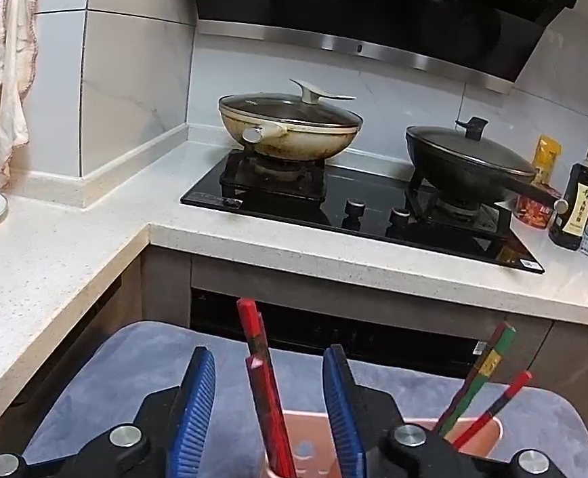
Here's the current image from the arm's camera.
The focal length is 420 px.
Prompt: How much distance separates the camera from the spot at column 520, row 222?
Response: 40.9 inches

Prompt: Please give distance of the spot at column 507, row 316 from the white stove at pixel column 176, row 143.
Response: Not found

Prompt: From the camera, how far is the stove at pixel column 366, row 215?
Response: 33.4 inches

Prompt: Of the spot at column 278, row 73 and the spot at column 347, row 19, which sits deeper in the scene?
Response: The spot at column 278, row 73

